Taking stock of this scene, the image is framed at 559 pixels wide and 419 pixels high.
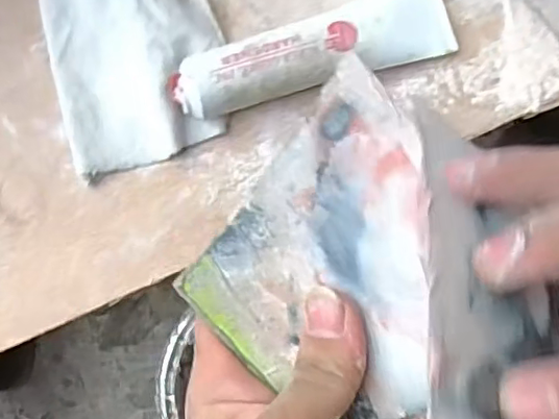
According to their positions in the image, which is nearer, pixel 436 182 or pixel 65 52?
pixel 436 182

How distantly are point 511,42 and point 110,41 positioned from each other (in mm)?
243

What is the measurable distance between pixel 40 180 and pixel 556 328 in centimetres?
29.8

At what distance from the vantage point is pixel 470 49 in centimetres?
39.9

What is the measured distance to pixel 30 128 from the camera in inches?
14.89

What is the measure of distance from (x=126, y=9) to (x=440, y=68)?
7.52 inches

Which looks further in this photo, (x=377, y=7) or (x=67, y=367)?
(x=67, y=367)

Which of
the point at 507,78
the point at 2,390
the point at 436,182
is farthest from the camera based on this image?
the point at 2,390

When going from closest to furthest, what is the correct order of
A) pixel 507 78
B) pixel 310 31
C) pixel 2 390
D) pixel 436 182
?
pixel 436 182 < pixel 310 31 < pixel 507 78 < pixel 2 390

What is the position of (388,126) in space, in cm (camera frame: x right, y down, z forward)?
(3.4, -2.6, 20.7)

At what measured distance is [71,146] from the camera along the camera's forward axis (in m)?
0.370

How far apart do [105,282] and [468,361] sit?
25.7 cm

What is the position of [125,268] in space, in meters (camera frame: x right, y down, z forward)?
(-0.094, 0.036, 0.372)

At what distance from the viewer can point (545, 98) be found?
39.8cm

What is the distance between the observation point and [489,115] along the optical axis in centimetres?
39.5

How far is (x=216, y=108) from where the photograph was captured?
35.4 centimetres

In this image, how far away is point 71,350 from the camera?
0.616 meters

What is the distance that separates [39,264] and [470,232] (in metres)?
0.269

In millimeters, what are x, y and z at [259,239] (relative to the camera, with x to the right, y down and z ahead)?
(-8, 11, 222)

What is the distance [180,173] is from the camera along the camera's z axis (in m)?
0.381

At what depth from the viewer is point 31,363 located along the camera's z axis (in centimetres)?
60.9

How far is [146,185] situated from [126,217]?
0.023m

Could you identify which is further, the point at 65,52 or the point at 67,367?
the point at 67,367
